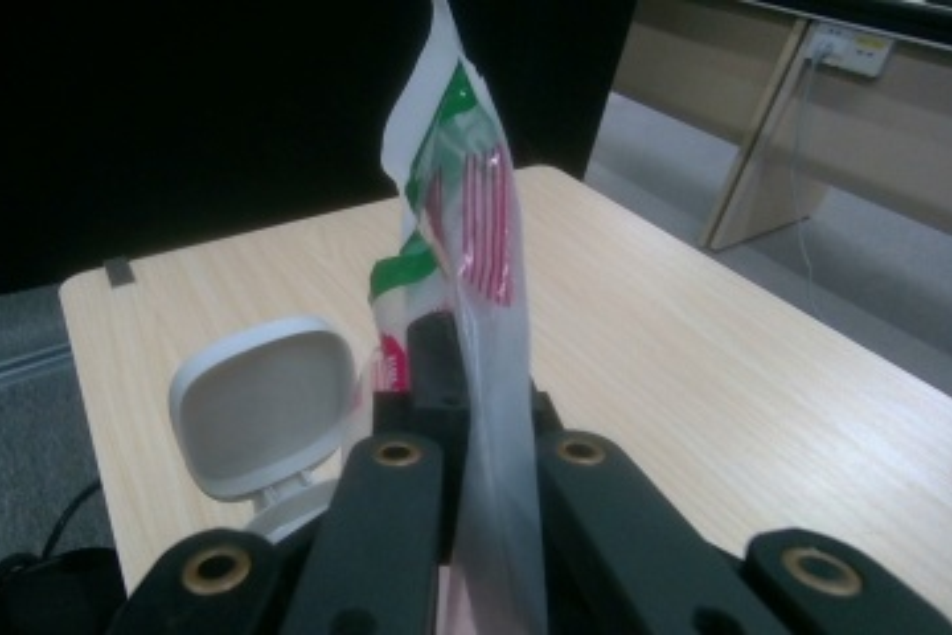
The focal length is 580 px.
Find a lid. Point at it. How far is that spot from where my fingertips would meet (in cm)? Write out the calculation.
Where the fingertips would meet: at (444, 351), depth ≈ 11.2 cm
Lid: at (260, 390), depth ≈ 21.8 cm
Ahead = object depth - fingertip depth = 21.8 - 11.2 = 10.6 cm
Right of the fingertips ≈ -6.1 cm
Down from the fingertips ≈ 2.1 cm
Total distance = √(ahead² + right² + down²) = √(10.6² + (-6.1)² + 2.1²) = 12.4 cm
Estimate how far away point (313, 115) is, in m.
1.131
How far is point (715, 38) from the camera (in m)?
1.639
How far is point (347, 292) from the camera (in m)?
0.522
